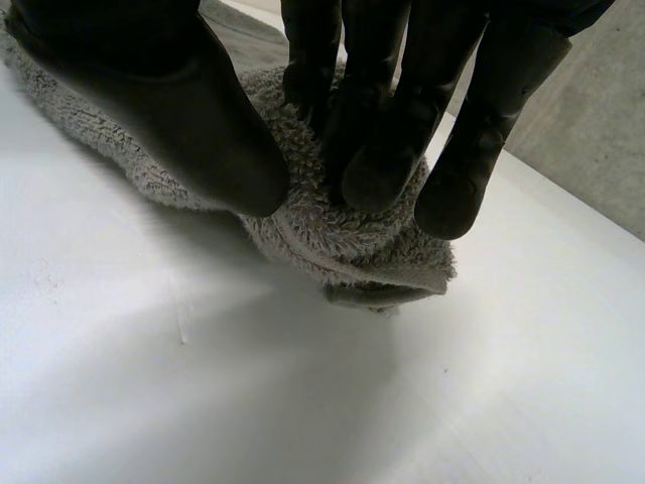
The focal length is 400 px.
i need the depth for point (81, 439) 11.9 cm from the camera.
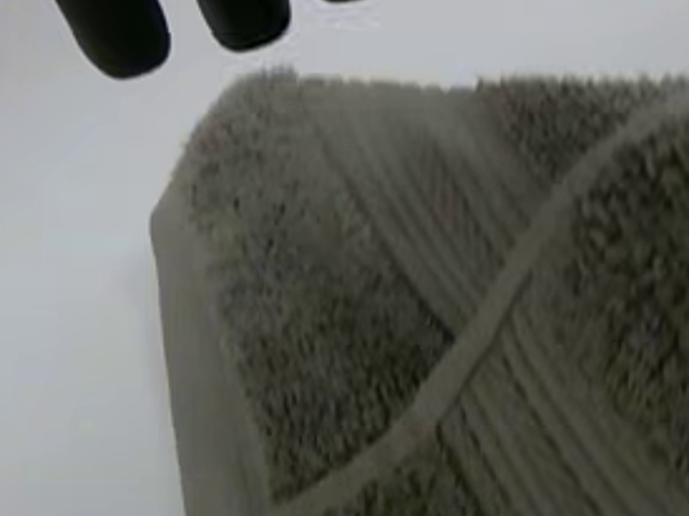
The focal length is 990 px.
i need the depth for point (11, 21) 55.4 cm from the camera.
